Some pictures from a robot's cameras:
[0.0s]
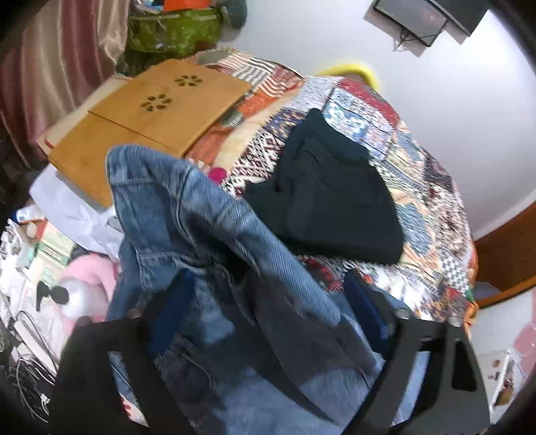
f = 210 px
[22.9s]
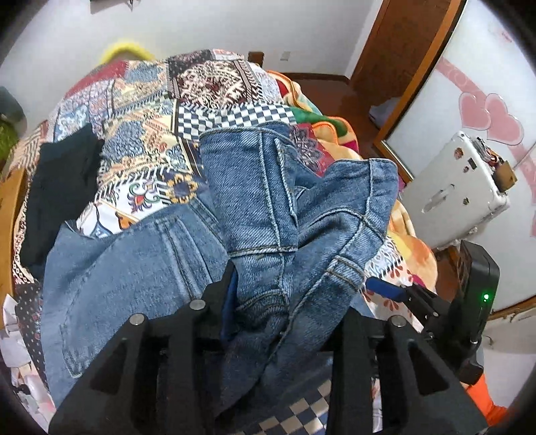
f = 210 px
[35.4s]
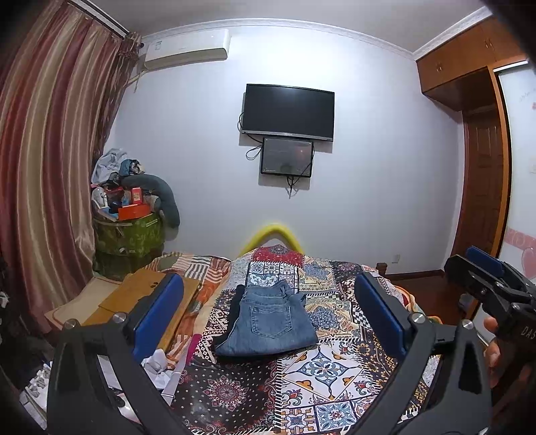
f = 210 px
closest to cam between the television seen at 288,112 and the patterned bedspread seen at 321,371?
The patterned bedspread.
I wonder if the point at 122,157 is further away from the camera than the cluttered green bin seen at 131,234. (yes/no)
Yes.
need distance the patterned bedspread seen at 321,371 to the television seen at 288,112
About 162.7 cm.
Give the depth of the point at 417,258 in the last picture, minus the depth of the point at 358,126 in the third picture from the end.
133.6 cm.
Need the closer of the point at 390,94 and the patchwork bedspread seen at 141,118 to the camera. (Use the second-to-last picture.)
The patchwork bedspread seen at 141,118.
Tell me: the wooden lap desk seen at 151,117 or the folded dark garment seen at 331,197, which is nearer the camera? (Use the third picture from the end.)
The folded dark garment.
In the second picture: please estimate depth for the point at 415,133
About 98.8 cm.
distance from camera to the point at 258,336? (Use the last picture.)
About 45.2 cm.
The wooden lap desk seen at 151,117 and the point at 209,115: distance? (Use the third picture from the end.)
About 13.8 cm.
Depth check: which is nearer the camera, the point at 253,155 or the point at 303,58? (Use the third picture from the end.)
The point at 253,155.
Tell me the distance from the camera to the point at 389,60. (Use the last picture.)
About 137.2 cm.
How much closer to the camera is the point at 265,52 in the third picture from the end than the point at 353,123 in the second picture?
32.7 cm.
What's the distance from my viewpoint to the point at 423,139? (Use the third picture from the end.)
About 115.1 cm.
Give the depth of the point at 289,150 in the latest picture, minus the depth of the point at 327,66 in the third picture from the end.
48.2 cm.
